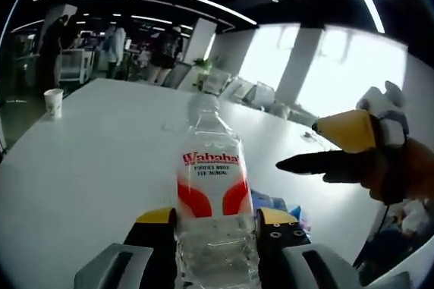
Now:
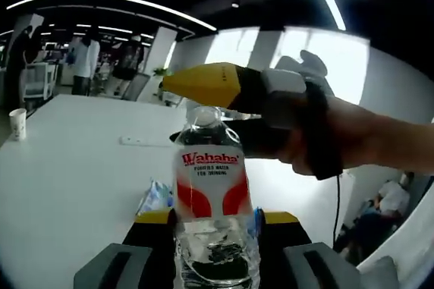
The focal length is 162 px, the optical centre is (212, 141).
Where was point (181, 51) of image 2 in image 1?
[221, 43]
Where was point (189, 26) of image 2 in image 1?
[229, 19]
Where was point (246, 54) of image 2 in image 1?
[286, 51]
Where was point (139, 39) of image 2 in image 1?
[178, 29]
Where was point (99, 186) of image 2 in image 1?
[135, 171]
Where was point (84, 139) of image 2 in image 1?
[121, 123]
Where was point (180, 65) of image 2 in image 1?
[221, 57]
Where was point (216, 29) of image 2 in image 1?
[257, 24]
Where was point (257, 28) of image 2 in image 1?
[298, 25]
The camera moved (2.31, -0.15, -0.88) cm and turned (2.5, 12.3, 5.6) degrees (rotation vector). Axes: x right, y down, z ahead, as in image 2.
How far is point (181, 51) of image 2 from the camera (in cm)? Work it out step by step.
In image 1: (221, 43)
Lens distortion: too large to triangulate
Estimated depth: about 519.5 cm
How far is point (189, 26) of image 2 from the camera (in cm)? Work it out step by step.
In image 1: (229, 19)
Lens distortion: too large to triangulate
Estimated depth: about 425.3 cm
